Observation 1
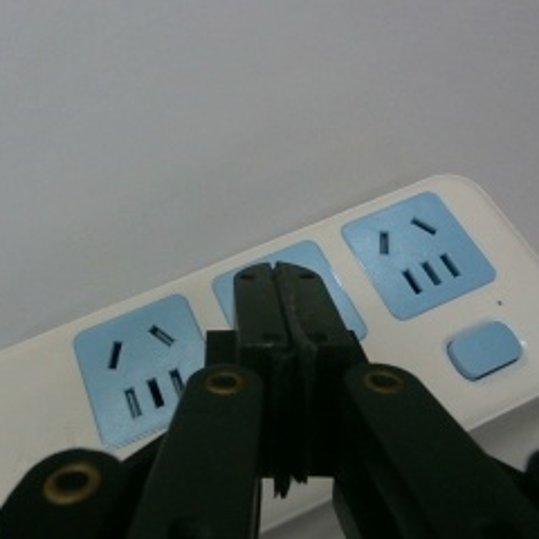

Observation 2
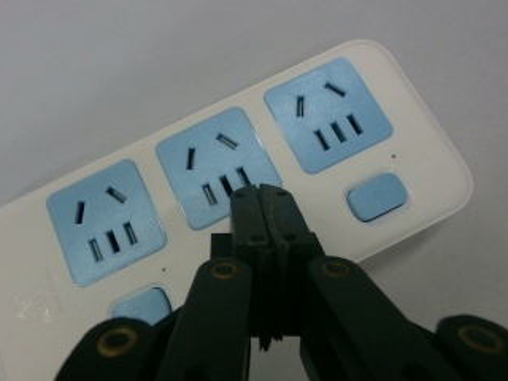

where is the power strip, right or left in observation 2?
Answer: left
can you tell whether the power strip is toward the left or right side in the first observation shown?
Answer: right
